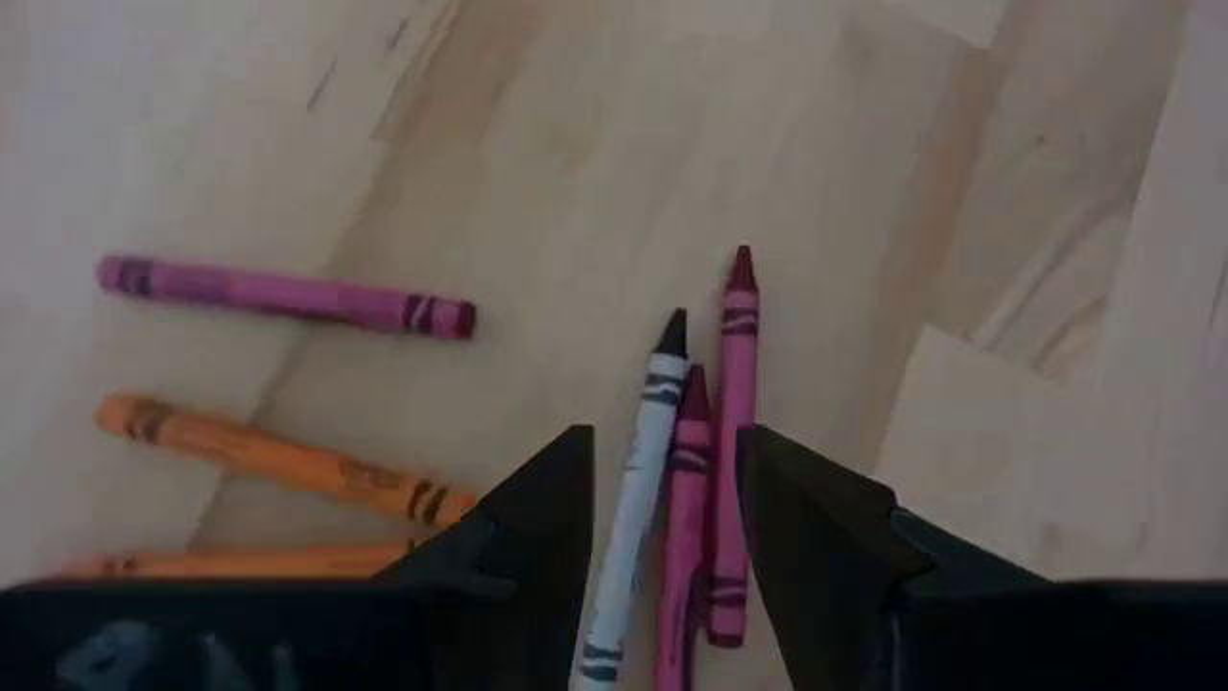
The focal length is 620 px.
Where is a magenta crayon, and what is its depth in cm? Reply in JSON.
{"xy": [156, 279], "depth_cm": 13.5}
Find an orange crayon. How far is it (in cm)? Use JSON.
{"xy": [321, 471], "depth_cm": 13.2}
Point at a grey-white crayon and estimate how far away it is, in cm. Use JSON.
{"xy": [666, 363], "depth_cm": 14.2}
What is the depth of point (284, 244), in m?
0.143
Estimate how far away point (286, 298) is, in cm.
13.6
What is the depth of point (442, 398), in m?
0.143
